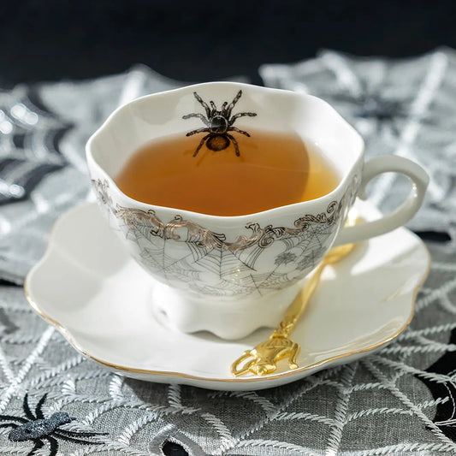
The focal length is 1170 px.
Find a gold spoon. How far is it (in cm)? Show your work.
Location: (287, 324)
Edge pixels: (238, 376), (359, 218)
Size in the image = √((359 - 238)² + (376 - 218)²) = 199 px
Physical size ≈ 7.2 cm
Depth = focal length × physical size / size in the image = 1170 × 7.2 / 199 = 42.3 cm
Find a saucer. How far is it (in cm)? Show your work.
Location: (203, 358)
Edge pixels: (28, 300), (411, 310)
Size in the image = √((411 - 28)² + (310 - 300)²) = 383 px
Physical size ≈ 14.6 cm
Depth = focal length × physical size / size in the image = 1170 × 14.6 / 383 = 44.6 cm
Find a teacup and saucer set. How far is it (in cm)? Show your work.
Location: (231, 260)
Edge pixels: (29, 274), (419, 239)
Size in the image = √((419 - 29)² + (274 - 239)²) = 392 px
Physical size ≈ 14.6 cm
Depth = focal length × physical size / size in the image = 1170 × 14.6 / 392 = 43.6 cm
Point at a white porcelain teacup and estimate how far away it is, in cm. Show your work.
Location: (238, 246)
Edge pixels: (109, 223), (425, 190)
Size in the image = √((425 - 109)² + (223 - 190)²) = 318 px
Physical size ≈ 11.4 cm
Depth = focal length × physical size / size in the image = 1170 × 11.4 / 318 = 41.9 cm
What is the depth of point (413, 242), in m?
0.475
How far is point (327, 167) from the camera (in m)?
0.446
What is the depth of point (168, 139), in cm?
45.7
